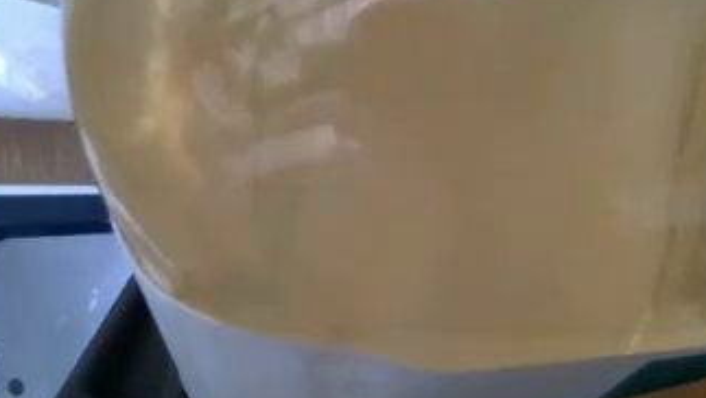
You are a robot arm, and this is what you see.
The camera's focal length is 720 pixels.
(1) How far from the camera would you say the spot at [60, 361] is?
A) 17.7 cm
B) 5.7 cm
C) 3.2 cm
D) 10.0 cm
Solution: A)
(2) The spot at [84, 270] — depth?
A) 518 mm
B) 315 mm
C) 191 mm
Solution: C)
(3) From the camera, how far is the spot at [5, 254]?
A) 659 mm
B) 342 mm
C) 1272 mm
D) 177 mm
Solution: D)
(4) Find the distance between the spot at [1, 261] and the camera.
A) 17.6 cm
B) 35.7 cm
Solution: A)
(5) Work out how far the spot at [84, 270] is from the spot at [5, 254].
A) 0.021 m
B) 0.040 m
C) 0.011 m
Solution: A)
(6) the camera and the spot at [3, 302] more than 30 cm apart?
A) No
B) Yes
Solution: A)
